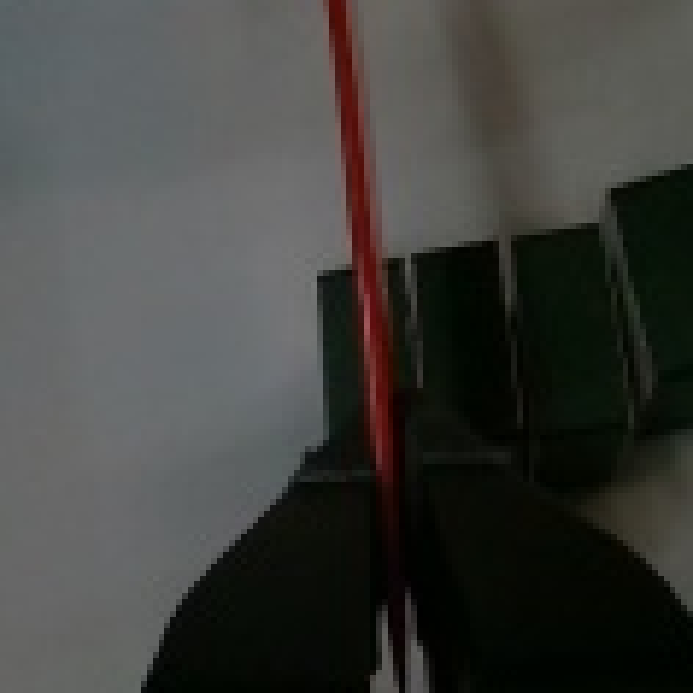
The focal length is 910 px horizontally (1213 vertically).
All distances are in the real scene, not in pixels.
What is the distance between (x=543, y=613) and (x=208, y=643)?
0.03m

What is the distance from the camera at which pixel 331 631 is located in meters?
0.08

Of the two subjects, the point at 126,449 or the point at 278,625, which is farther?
the point at 126,449

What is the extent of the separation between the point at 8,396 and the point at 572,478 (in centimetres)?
14.6

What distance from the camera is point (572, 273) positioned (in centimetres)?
19.1

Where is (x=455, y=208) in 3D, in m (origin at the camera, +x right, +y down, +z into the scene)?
(0.028, -0.027, 0.236)

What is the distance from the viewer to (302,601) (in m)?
0.09

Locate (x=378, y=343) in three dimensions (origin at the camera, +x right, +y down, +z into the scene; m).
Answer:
(0.004, 0.000, 0.125)

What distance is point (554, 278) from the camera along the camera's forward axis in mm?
191

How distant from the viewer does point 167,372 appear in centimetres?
23.5

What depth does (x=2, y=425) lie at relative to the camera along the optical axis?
0.24m

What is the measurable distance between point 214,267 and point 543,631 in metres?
0.17

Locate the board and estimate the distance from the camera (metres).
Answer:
(138, 190), 0.251 metres

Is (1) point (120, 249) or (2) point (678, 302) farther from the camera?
(1) point (120, 249)

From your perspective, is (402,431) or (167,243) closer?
(402,431)

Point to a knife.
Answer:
(337,20)

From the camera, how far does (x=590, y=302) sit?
18.8cm

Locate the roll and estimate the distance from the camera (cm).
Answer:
(537, 343), 18.7 cm

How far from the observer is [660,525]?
0.21 meters

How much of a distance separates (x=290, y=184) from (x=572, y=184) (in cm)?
7.4
